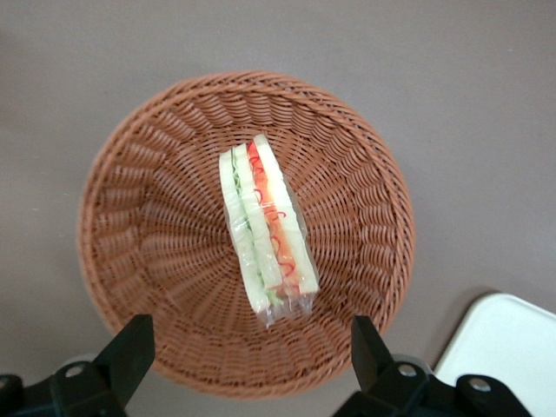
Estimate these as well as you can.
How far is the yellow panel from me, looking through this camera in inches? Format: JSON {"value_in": null}
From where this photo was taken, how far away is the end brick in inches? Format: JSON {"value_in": null}
